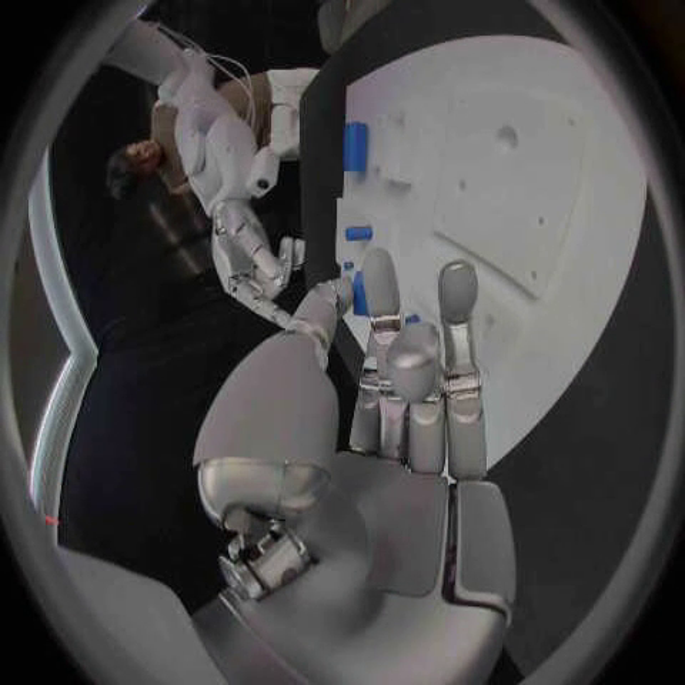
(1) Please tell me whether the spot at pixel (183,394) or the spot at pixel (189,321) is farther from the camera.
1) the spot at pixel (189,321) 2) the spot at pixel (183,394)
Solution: 1
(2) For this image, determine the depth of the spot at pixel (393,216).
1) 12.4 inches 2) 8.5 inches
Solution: 2
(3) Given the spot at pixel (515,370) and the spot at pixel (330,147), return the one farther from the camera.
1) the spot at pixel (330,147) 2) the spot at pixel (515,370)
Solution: 1
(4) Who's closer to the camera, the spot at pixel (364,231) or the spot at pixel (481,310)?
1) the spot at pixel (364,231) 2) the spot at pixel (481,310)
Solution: 2
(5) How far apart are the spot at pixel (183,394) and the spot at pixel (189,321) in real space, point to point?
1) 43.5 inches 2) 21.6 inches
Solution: 2
